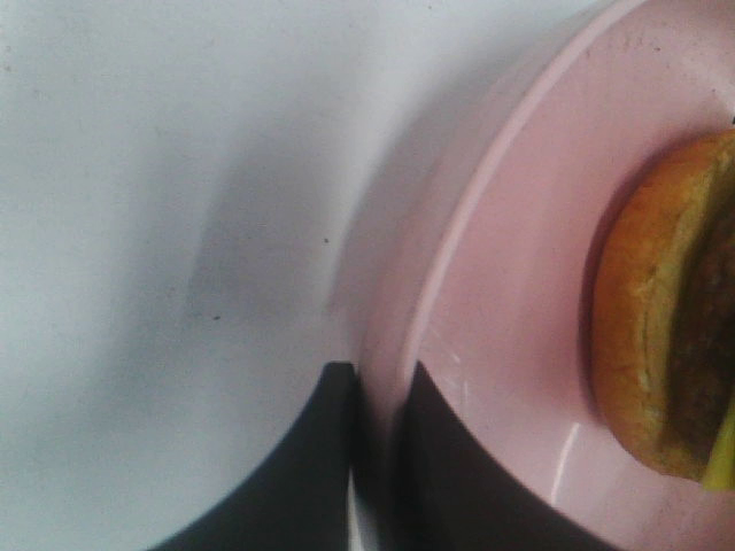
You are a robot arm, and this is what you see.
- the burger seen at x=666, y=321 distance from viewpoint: 14.5cm
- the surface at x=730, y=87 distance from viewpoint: 16.0cm
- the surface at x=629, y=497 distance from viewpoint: 17.0cm
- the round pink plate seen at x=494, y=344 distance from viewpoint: 14.4cm
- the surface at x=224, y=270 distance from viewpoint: 14.0cm
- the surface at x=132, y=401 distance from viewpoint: 13.1cm
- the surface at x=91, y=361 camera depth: 12.6cm
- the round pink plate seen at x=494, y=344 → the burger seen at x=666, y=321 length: 4.3cm
